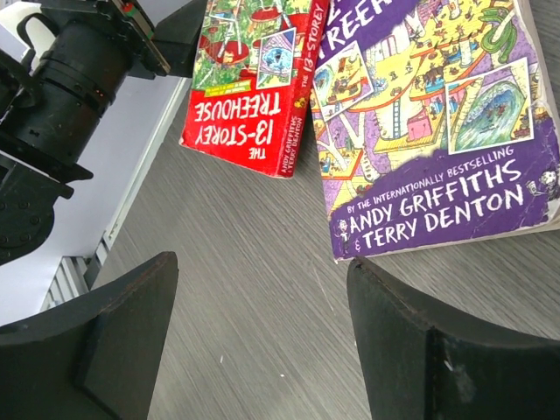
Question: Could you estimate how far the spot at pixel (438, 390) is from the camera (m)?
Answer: 0.072 metres

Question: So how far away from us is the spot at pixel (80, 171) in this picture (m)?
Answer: 0.291 metres

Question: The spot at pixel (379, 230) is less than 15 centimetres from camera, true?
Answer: no

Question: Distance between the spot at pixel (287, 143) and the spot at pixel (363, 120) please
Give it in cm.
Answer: 5.6 centimetres

